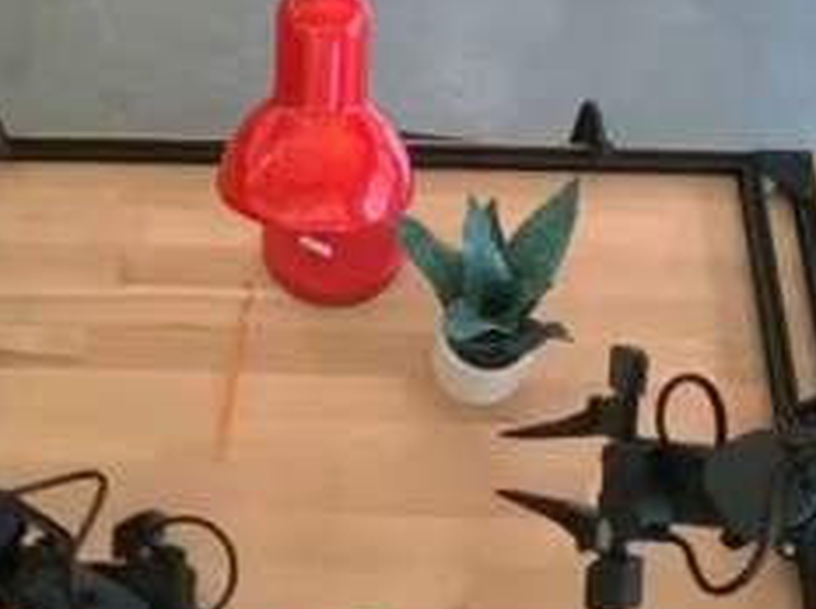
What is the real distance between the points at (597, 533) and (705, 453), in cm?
9.4
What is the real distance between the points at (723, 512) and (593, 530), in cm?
8.6
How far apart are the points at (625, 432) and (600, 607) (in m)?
0.120
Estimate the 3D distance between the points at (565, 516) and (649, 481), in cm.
9.5
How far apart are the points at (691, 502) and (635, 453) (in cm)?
6.8
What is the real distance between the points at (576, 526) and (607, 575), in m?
0.039
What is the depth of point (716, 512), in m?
0.735
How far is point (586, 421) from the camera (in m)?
0.770
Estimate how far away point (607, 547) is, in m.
0.779
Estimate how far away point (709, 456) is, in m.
0.735
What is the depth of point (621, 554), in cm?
77.4
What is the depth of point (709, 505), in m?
0.735
